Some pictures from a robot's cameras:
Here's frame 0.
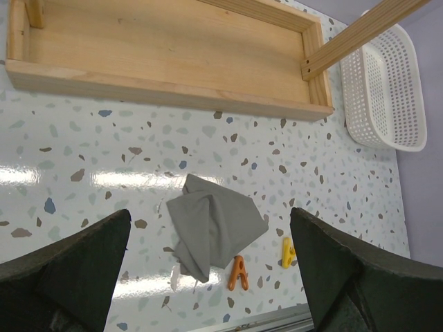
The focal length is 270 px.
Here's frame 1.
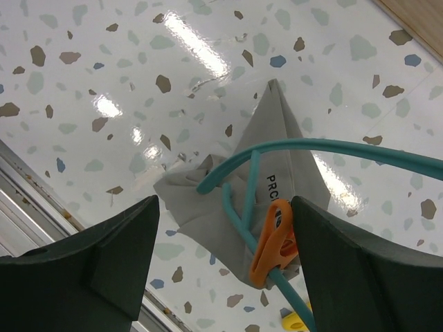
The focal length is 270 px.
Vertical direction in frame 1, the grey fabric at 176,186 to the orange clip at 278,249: down.
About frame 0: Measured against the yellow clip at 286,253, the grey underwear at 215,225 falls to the left in the image.
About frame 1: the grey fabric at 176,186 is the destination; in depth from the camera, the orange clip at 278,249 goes farther
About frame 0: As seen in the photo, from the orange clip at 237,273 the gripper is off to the left.
